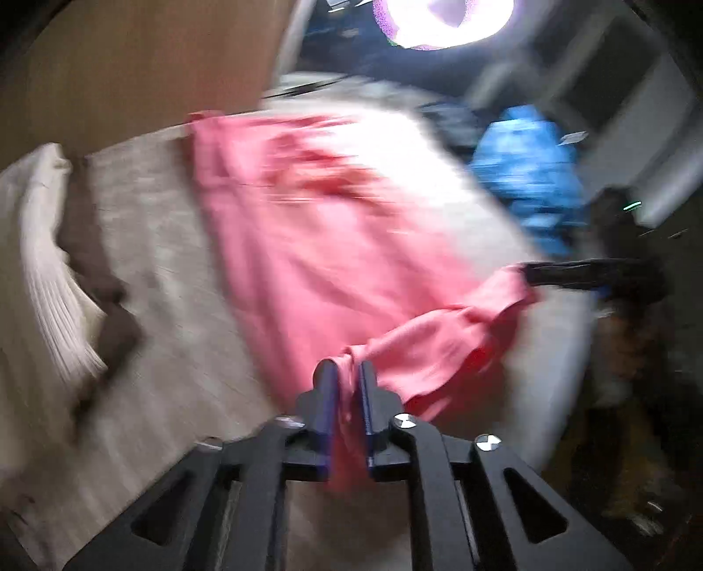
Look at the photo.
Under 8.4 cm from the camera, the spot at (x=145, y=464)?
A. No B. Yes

A

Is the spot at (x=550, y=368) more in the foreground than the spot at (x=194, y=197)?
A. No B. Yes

A

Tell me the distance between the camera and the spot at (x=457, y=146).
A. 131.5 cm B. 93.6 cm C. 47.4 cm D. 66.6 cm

C

